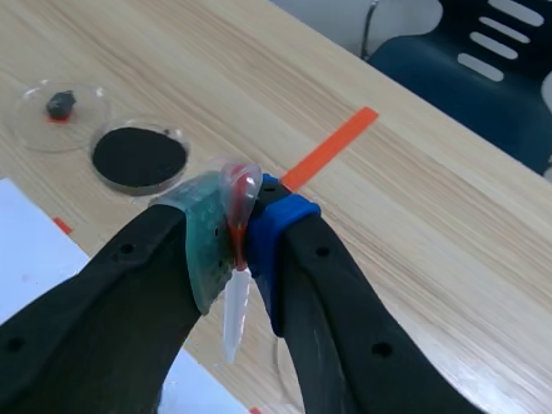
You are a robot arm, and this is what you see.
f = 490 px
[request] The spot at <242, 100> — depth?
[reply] 51.1 cm.
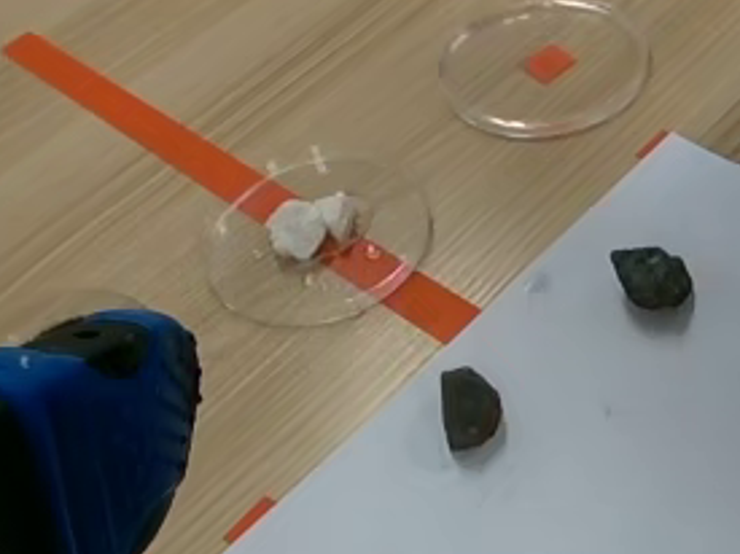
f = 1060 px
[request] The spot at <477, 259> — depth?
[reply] 39.9 cm.
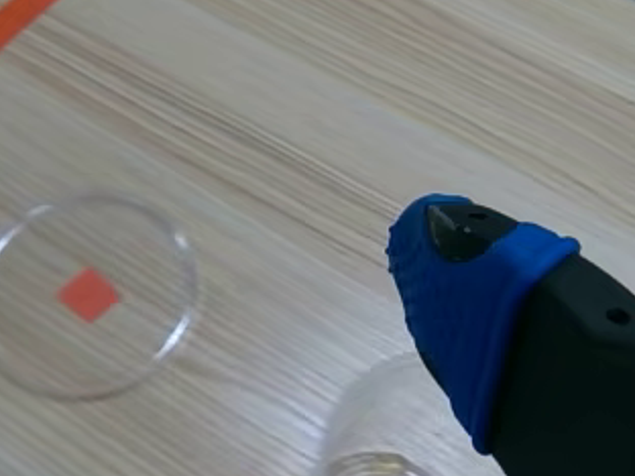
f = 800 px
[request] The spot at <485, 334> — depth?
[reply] 10.9 cm.
